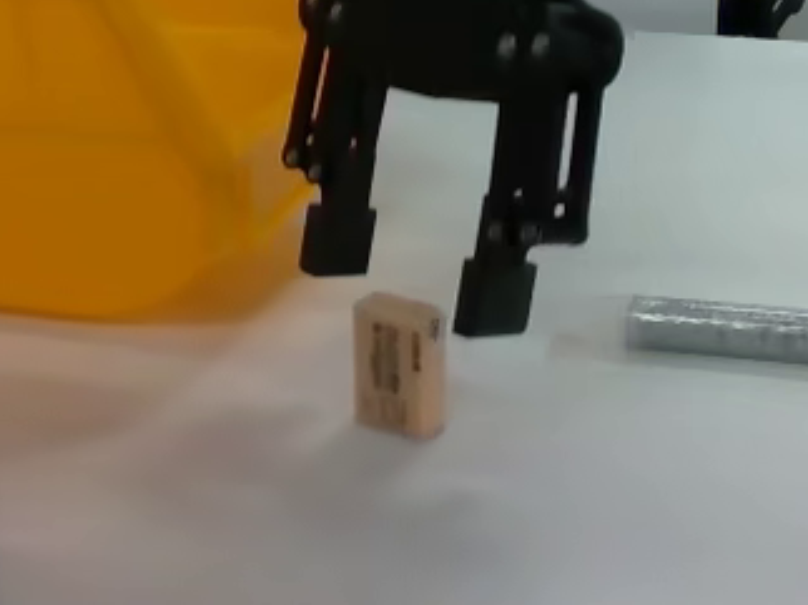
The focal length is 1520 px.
Judging from the image, the eraser is about 3.6cm long.
Side to side, the width of the eraser is about 2.3cm.
The yellow bin lies at roughly 41.7cm from the camera.
